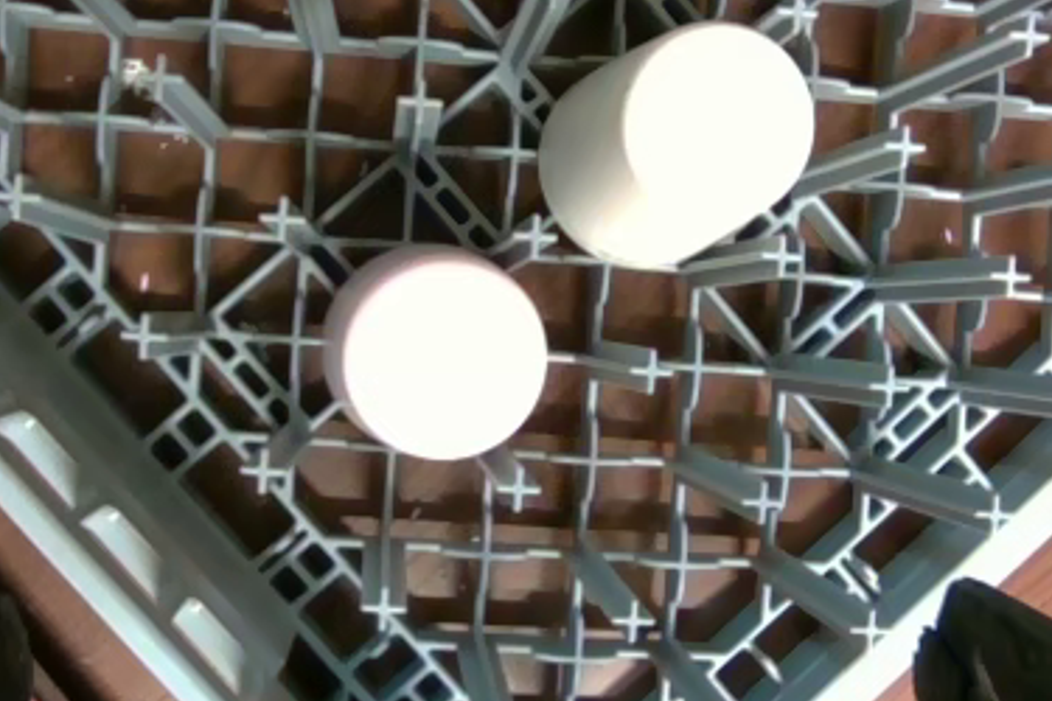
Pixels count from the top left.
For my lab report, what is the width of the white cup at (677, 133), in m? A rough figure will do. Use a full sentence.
A gripper closing on the white cup at (677, 133) needs an opening of about 0.06 m.
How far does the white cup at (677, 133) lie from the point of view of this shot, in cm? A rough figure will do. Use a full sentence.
From the viewpoint of this photo, the white cup at (677, 133) is 26 cm away.
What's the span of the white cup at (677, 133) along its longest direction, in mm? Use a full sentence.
A ruler laid along the white cup at (677, 133) would read about 89 mm.
